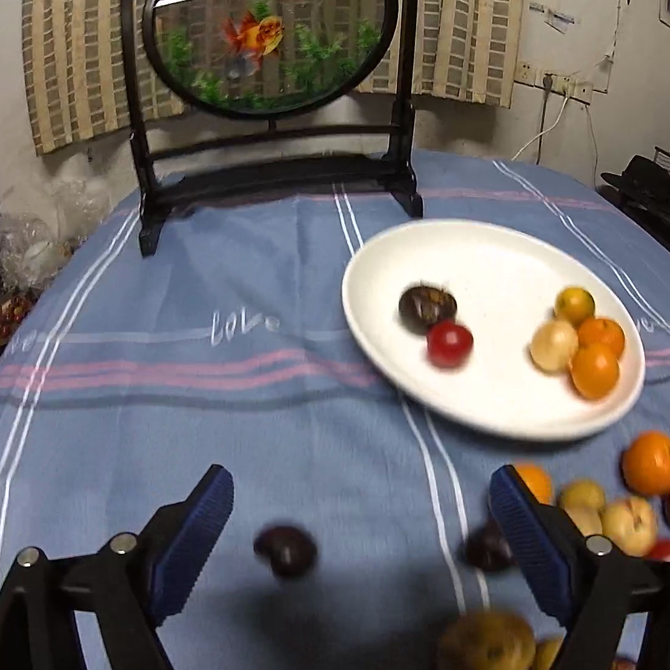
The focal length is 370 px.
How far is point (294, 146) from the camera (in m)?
0.950
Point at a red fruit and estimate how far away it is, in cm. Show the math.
Location: (449, 340)
Opposite edges: (450, 320), (450, 368)
Span in pixels = 368 - 320 = 48 px
Physical span ≈ 3.2 cm
Distance from the camera = focal length * physical span / span in pixels = 370 * 3.2 / 48 = 24.7 cm
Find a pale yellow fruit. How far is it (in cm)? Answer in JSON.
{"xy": [553, 345], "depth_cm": 23.8}
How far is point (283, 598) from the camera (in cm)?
15.6
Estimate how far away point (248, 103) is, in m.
0.348
